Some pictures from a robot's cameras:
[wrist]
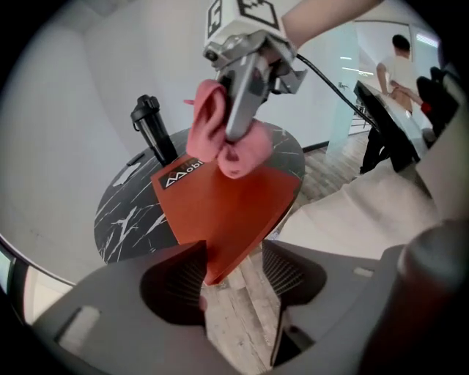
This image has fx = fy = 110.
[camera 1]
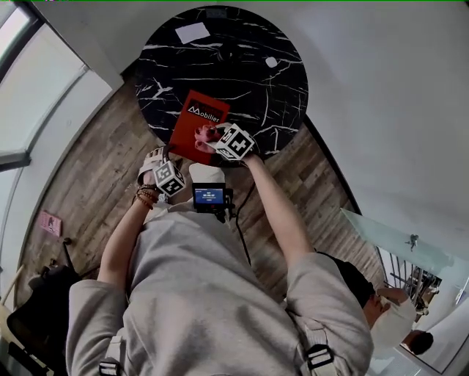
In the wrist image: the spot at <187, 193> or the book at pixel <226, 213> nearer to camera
The book at pixel <226, 213>.

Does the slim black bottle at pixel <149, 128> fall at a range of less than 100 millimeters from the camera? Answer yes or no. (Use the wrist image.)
No.

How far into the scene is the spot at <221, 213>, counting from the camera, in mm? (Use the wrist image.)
129 millimeters.

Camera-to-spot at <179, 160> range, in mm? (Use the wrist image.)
247 millimeters.

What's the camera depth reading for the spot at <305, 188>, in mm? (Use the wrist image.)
1105 millimeters.

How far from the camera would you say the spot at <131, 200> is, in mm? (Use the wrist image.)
233 millimeters.

